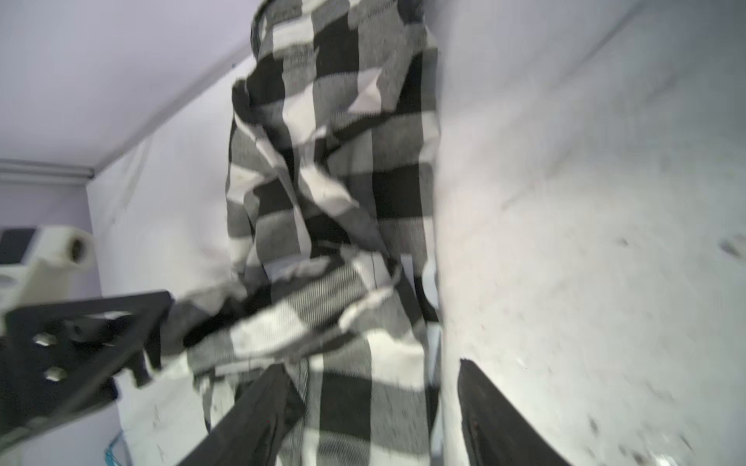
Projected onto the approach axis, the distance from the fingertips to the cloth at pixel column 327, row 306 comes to 4.8 cm.
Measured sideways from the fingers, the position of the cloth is 2.1 cm left.
